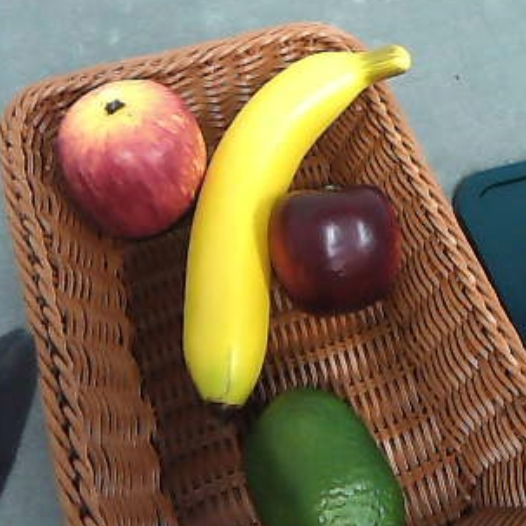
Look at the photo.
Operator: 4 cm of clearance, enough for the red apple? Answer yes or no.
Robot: No.
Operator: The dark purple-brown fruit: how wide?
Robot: 6.2 cm.
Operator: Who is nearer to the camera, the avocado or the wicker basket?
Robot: The avocado.
